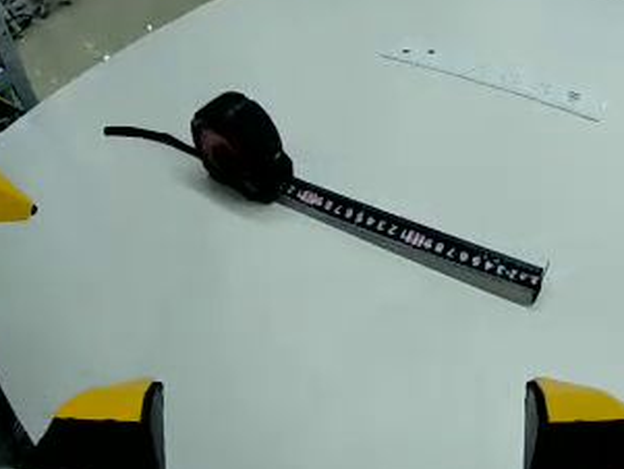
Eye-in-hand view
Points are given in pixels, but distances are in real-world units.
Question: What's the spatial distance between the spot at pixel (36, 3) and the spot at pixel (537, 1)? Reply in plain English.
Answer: Looks like 470.4cm.

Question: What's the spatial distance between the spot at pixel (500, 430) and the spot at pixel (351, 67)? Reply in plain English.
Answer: Looks like 45.0cm.

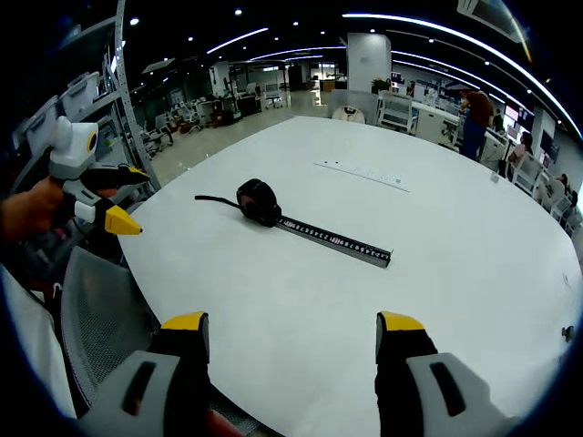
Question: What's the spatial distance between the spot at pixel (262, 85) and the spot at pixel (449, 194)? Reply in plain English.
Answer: Looks like 635.1cm.

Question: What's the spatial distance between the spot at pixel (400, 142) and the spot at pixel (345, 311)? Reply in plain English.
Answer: Looks like 79.8cm.

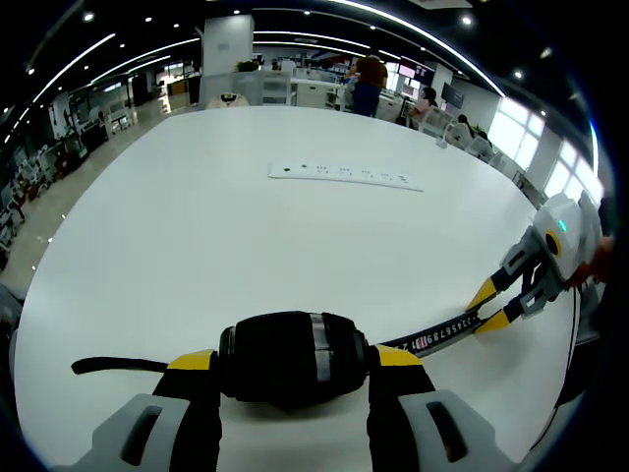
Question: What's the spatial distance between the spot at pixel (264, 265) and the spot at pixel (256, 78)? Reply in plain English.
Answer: Looks like 143.5cm.

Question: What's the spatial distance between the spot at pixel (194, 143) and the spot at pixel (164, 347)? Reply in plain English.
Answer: Looks like 44.5cm.

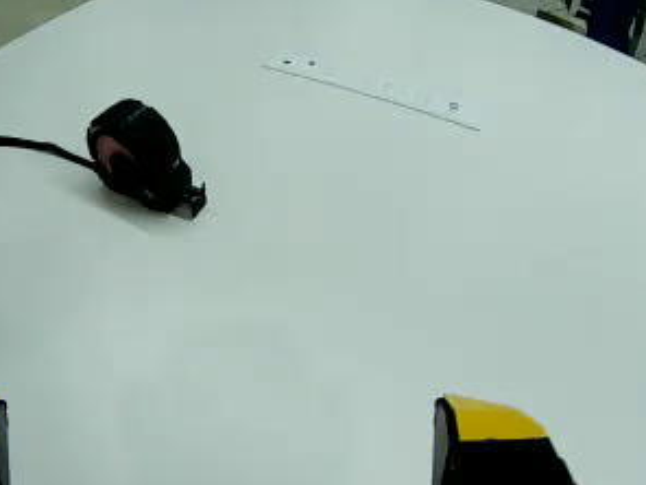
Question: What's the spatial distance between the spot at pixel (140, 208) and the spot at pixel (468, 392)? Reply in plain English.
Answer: Looks like 30.7cm.

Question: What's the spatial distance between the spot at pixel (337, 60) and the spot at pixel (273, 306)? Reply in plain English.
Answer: Looks like 41.2cm.

